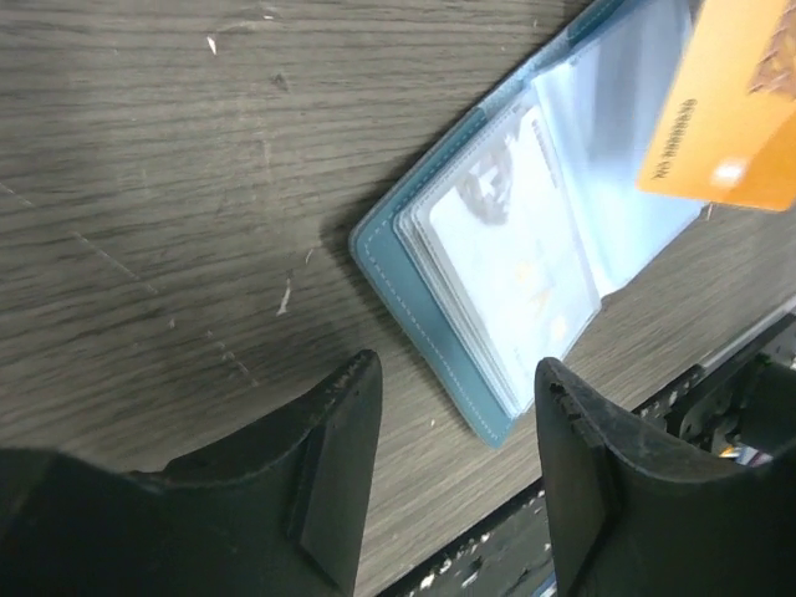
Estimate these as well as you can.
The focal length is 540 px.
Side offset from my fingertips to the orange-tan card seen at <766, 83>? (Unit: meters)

Right by 0.087 metres

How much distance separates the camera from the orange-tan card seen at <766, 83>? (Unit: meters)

~0.149 metres

